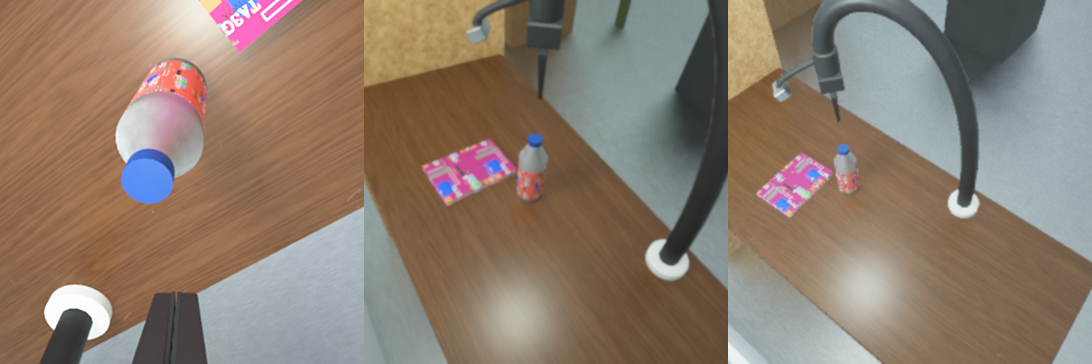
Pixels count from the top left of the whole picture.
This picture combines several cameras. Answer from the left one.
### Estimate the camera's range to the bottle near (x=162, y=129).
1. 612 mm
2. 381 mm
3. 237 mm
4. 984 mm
3

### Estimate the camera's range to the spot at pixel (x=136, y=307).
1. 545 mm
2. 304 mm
1

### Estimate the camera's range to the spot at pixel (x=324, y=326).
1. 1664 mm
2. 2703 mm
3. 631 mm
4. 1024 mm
1

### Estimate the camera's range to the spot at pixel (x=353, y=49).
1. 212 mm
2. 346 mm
2

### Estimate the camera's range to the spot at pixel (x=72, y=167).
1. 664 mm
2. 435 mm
2

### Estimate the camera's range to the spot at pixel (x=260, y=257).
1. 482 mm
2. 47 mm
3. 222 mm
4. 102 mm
1

